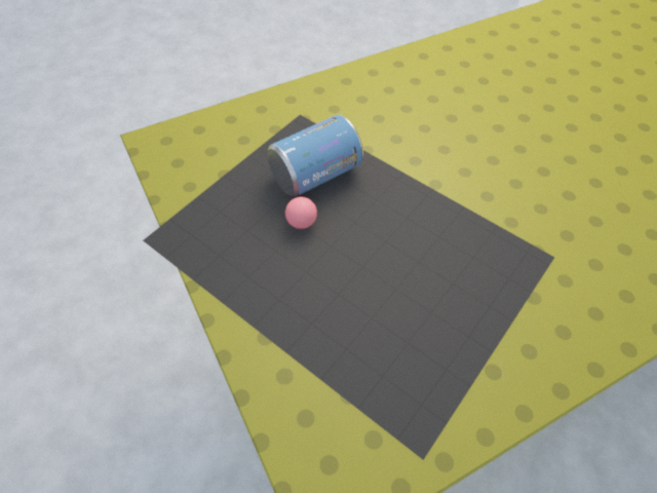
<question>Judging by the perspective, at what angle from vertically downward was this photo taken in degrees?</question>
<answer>35</answer>
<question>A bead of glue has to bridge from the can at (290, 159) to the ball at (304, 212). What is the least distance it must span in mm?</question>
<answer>8</answer>
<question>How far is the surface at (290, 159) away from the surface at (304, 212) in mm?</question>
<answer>68</answer>
